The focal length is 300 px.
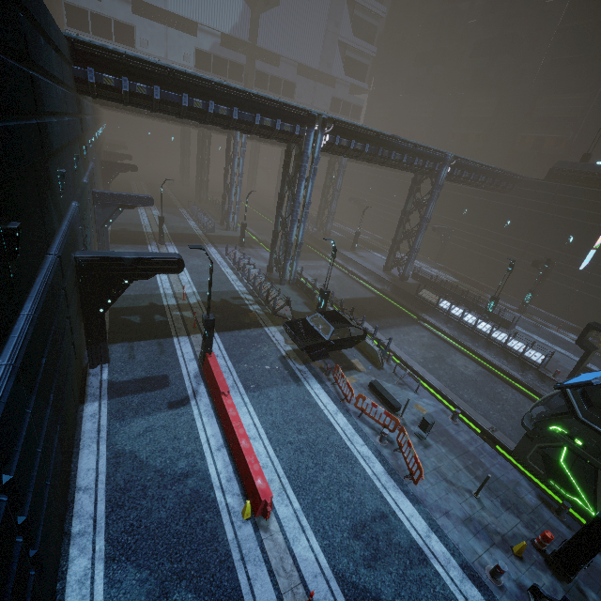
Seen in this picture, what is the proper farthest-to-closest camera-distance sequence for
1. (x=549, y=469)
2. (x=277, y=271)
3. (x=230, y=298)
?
1. (x=277, y=271)
2. (x=230, y=298)
3. (x=549, y=469)

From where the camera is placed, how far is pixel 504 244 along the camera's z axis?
34.3 meters

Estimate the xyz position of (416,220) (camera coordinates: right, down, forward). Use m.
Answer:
(17.10, -11.84, 44.31)

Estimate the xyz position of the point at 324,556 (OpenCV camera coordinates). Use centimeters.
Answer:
(65, 693, 814)

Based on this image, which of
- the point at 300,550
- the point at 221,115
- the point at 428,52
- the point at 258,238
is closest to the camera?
the point at 300,550

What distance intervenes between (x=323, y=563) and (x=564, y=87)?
195 feet

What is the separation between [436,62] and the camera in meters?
53.0

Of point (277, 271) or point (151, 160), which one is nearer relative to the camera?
point (277, 271)

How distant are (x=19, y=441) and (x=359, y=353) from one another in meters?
15.0

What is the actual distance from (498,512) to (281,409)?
27.3 ft

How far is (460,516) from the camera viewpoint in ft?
32.4

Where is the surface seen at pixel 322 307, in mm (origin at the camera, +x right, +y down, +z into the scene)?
(1378, 440, 18766)

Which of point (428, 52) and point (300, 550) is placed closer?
point (300, 550)

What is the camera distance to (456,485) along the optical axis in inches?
429

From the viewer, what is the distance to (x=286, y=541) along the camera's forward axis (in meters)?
8.31

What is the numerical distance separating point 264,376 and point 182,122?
89.4 feet

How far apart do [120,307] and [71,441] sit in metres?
9.20

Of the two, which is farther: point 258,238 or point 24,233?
point 258,238

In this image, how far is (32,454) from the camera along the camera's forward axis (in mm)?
4883

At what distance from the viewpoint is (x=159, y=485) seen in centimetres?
894

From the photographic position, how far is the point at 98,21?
39875mm

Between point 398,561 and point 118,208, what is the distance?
78.5 feet

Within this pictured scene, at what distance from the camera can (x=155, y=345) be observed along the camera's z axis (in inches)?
576
